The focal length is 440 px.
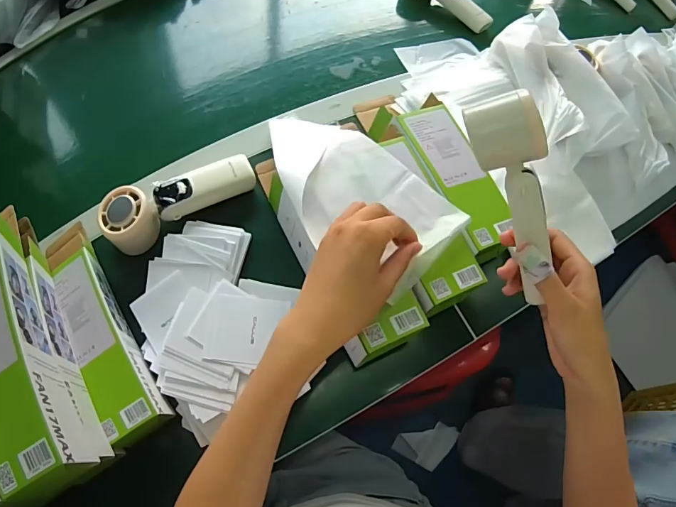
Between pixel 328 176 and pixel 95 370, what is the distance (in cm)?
27.6

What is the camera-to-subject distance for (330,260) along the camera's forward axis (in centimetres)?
31.5

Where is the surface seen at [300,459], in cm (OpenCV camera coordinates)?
(-5.4, 25.7, 51.2)

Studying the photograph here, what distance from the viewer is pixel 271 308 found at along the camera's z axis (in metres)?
0.400

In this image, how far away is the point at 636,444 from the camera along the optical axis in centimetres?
45.6

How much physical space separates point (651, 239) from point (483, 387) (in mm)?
831

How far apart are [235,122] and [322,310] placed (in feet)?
1.097

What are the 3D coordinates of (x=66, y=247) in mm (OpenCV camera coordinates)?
(-308, -18, 427)

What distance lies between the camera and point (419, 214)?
407 mm

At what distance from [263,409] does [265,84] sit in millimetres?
400

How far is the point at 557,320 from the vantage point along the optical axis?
0.963 feet

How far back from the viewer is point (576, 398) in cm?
30.1

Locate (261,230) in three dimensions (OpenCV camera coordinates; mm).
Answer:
(-80, -24, 452)

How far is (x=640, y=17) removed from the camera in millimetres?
810

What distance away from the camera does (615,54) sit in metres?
0.505

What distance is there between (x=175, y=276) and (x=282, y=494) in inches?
11.12

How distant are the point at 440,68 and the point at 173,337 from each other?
471 millimetres

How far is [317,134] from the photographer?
1.481 feet
